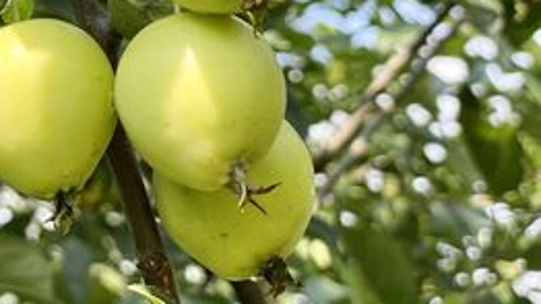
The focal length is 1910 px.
Operator: At what distance from the camera does the small unripe apple at column 36, row 106 appear, in centimetres? A rough figure will do. Spell it out.
Robot: thirty-eight centimetres
